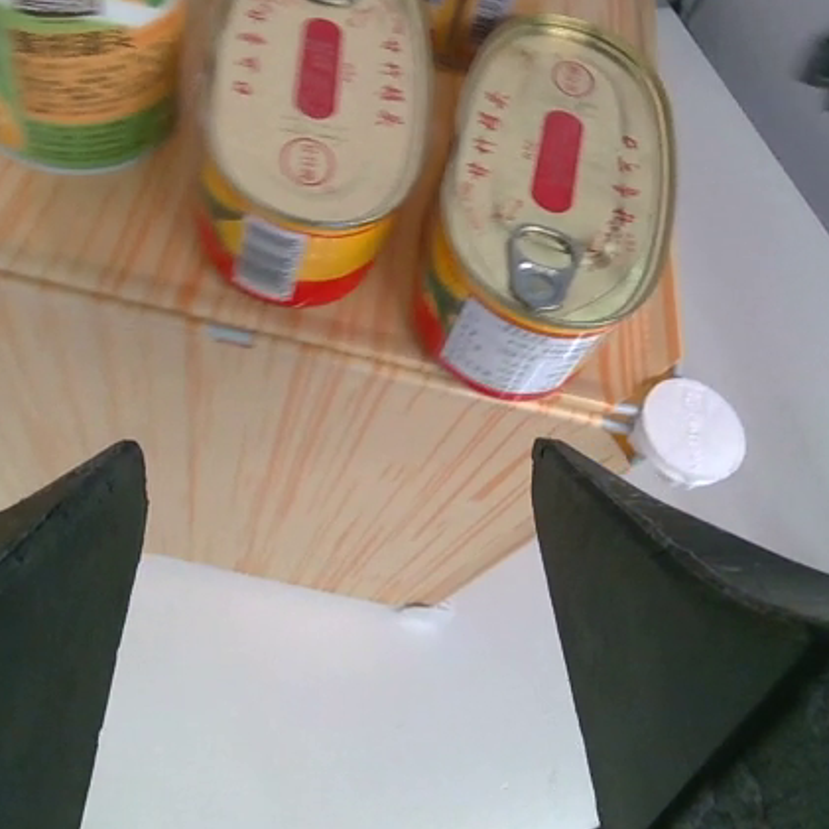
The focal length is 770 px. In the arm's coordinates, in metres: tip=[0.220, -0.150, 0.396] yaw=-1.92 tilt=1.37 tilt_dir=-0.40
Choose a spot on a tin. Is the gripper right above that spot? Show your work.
Tin: at (546, 251)
Going straight down, the gripper lands at: (215, 679)
Offset right in the picture: about 0.067 m
Offset up in the picture: about 0.079 m
Picture right, in the arm's axes = (cos(yaw), sin(yaw)) = (cos(-1.92), sin(-1.92)) = (-0.342, -0.940)
Picture up, in the arm's axes = (-sin(yaw), cos(yaw)) = (0.940, -0.342)
Move = offset right * picture right + offset up * picture up = 0.067 * (-0.342, -0.940) + 0.079 * (0.940, -0.342) = (0.051, -0.090) m
New position = tip + move = (0.220, -0.150) + (0.051, -0.090) = (0.271, -0.240) m
Length of the move = sqrt(0.051^2 + (-0.090)^2) = 0.103 m
Lined up (within 0.02 m)? 0.103 >= 0.02, so no
